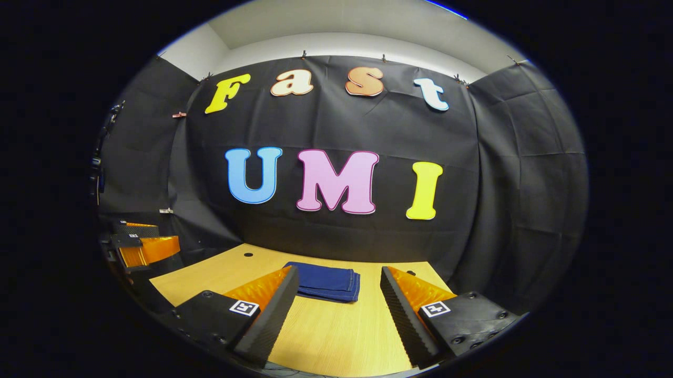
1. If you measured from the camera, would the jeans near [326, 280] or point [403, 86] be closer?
The jeans near [326, 280].
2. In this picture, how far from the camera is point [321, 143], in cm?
Approx. 75.5 centimeters.
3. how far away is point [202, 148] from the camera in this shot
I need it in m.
Approx. 0.776 meters.
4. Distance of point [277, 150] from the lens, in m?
Approx. 0.778 meters.
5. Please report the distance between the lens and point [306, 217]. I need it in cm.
Approx. 79.7 centimeters.
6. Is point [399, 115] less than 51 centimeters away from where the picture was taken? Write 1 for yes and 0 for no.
0
